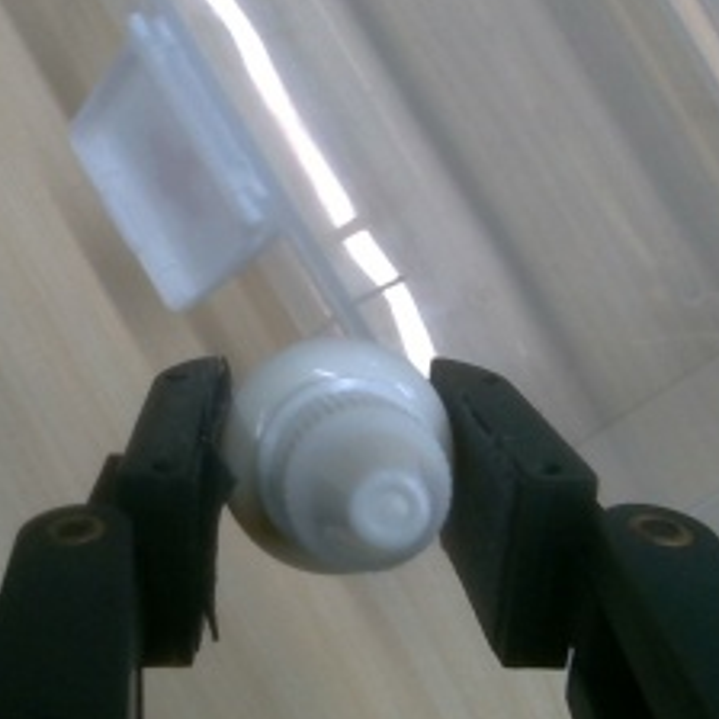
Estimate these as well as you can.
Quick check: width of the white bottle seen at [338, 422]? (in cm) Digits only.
2.7
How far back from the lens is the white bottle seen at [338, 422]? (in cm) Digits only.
7.9
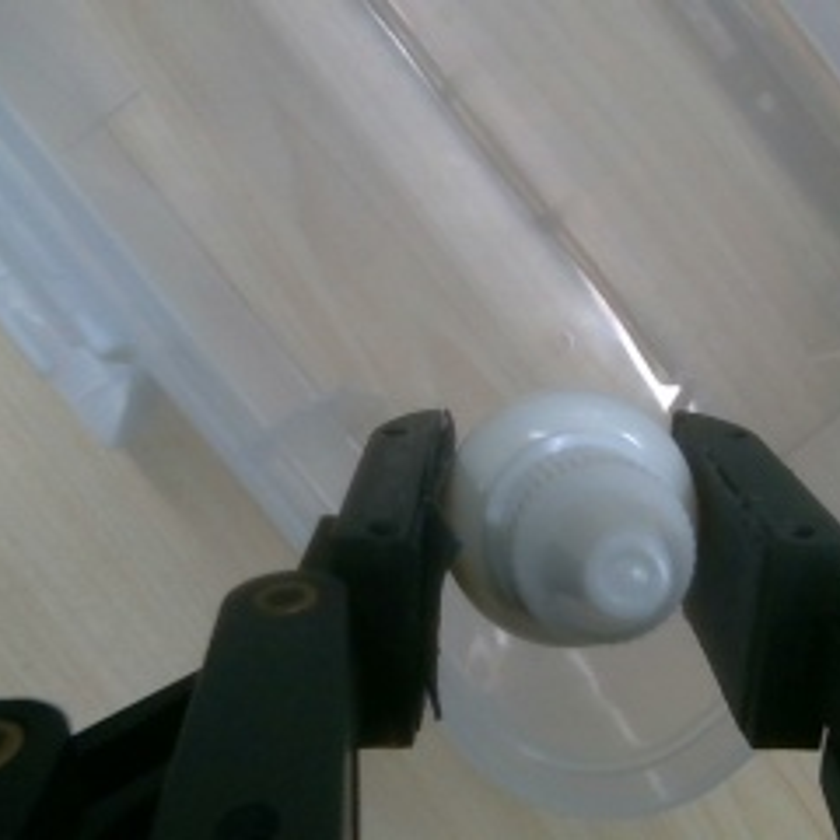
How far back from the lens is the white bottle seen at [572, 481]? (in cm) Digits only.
7.9
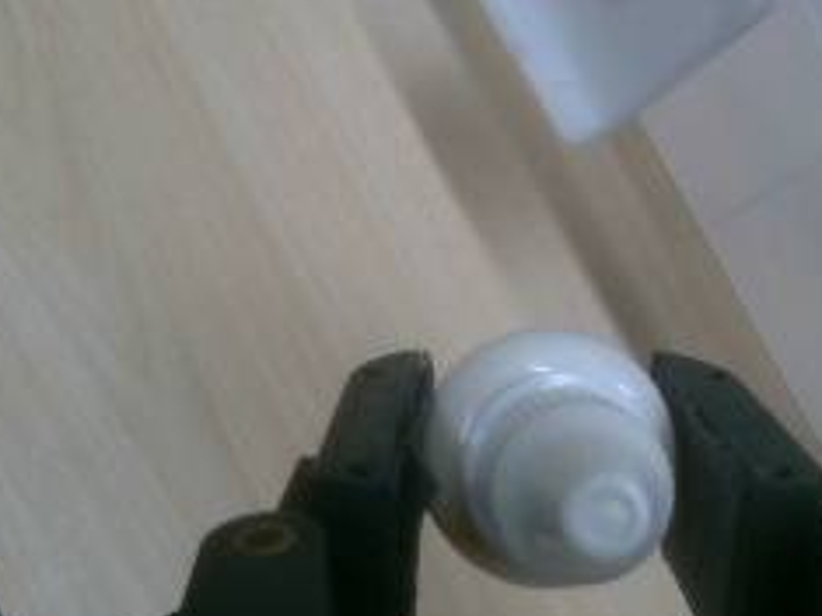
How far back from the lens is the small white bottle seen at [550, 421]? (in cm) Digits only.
7.8
